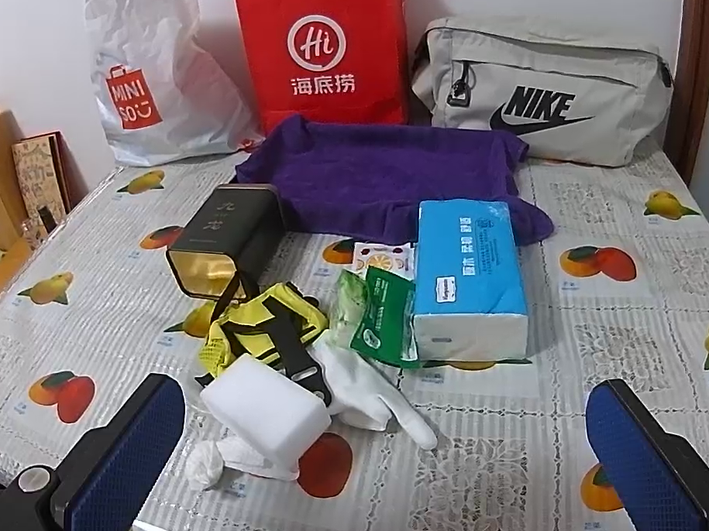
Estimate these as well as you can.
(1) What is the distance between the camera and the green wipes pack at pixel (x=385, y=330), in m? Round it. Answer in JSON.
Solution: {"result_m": 0.38}
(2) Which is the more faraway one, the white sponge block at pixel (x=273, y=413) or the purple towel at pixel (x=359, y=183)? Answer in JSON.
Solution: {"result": "purple towel"}
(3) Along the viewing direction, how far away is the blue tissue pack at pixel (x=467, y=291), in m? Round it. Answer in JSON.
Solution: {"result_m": 0.36}
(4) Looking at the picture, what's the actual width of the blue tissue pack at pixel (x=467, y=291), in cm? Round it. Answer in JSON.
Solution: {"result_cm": 8}
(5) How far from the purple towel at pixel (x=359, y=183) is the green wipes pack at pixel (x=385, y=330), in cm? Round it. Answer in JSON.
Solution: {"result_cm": 28}
